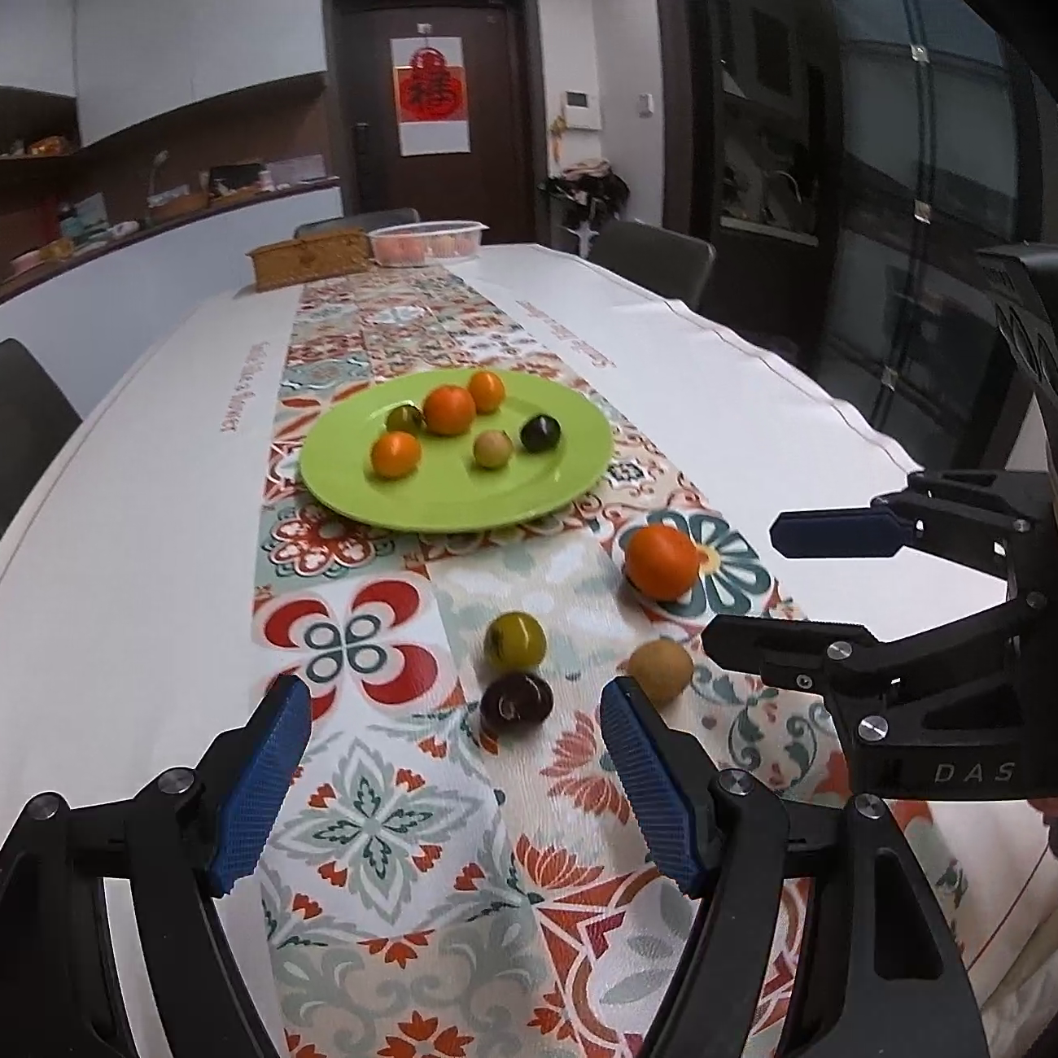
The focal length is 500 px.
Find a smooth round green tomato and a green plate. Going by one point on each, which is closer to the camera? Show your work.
Smooth round green tomato: at (513, 640), depth ≈ 20.6 cm
Green plate: at (445, 494), depth ≈ 31.2 cm
Compare the depths: 20.6 < 31.2
Closer to the camera: smooth round green tomato
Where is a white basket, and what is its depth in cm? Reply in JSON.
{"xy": [431, 240], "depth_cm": 89.4}
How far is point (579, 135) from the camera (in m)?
1.692
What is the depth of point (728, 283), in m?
1.740
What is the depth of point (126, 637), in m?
0.247
